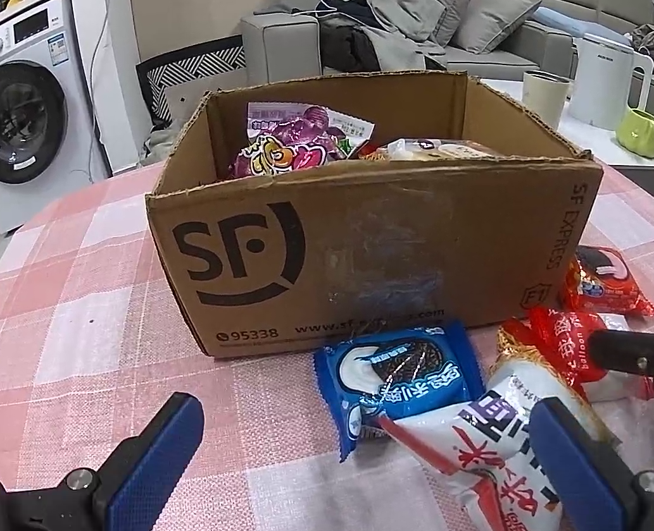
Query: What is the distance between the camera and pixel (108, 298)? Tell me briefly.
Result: It's roughly 25.4 cm from the lens.
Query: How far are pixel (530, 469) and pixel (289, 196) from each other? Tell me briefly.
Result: Approximately 12.6 cm.
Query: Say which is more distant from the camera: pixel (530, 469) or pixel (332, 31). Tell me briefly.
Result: Pixel (332, 31), by depth.
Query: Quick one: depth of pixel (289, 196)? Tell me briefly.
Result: Close to 14.0 cm.
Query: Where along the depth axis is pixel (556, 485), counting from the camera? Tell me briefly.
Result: Close to 7.6 cm.
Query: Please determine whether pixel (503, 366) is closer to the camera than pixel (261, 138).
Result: Yes
